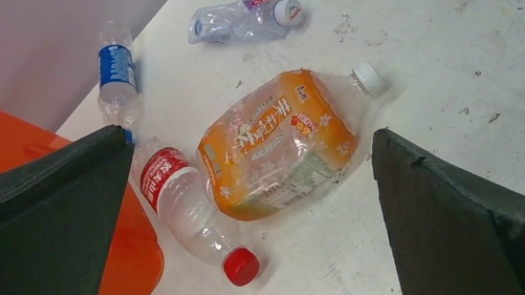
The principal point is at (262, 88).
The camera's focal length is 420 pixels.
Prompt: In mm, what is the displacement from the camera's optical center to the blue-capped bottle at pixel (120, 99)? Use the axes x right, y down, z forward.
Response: (-216, 18, 628)

